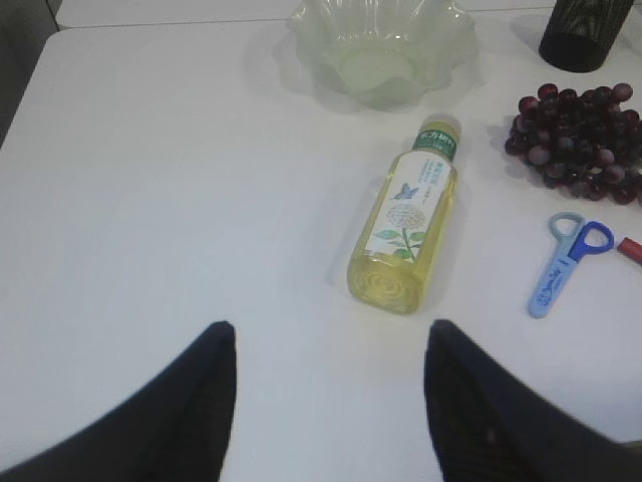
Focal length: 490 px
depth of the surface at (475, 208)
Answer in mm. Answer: 464mm.
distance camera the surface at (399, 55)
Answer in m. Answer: 0.620m.
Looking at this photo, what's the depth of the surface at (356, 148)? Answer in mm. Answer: 514mm.
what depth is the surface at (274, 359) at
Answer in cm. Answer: 36.6cm.
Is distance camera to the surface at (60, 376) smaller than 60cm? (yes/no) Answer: Yes.
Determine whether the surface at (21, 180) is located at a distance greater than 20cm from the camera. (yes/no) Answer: Yes.
